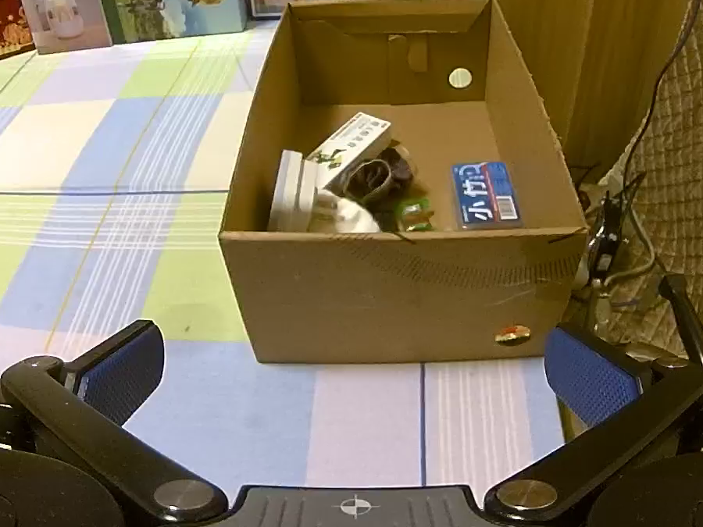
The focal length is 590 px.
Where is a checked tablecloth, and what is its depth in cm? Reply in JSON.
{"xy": [44, 192], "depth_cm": 56.8}
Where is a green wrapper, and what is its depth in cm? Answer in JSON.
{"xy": [413, 212], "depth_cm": 50.1}
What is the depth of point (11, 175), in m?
0.593
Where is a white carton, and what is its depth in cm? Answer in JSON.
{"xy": [352, 141], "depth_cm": 55.7}
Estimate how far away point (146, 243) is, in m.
0.509
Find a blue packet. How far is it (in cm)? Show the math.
Pixel: (481, 195)
Opposite edges: (457, 199), (514, 190)
Size in pixels = √((514 - 457)² + (199 - 190)²) = 58 px
True size ≈ 5.0 cm
Depth = focal length · true size / size in pixels = 590 · 5.0 / 58 = 50.9 cm
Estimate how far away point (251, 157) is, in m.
0.410
